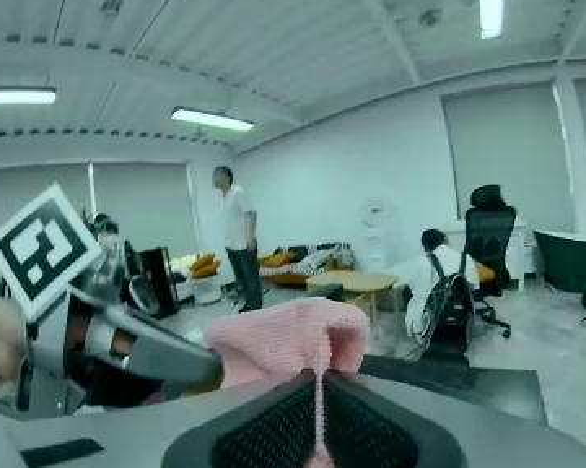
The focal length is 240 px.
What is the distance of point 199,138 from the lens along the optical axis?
13.701ft

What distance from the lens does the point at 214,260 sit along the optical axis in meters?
3.803

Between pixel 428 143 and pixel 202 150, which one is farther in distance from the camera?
pixel 202 150

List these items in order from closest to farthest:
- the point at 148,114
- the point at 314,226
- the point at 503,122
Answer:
1. the point at 503,122
2. the point at 148,114
3. the point at 314,226

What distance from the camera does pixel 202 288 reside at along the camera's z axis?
3.655 meters

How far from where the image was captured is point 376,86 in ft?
9.724

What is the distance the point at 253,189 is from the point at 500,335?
433.3 cm

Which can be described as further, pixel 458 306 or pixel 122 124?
pixel 122 124

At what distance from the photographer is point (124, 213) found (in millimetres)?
3390

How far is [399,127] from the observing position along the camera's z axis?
119.42 inches

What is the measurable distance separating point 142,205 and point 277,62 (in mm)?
2834

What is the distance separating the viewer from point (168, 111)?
3.069 m

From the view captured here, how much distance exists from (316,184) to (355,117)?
1.180m

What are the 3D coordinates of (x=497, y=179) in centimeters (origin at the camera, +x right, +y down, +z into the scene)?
(251.3, -72.8, 243.6)

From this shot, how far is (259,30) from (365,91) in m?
1.745

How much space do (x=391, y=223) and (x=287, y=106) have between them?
2285 mm

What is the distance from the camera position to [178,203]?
4.030 m

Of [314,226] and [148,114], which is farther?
[314,226]

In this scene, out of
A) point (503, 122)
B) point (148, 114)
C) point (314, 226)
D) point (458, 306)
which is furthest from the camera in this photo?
point (314, 226)

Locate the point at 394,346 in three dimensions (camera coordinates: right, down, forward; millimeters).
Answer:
(788, 890, 1706)

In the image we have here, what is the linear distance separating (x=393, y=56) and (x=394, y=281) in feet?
8.253

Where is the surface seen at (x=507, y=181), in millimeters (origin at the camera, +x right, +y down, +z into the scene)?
(2609, -705, 2358)

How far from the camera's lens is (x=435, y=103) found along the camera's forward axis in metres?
2.713
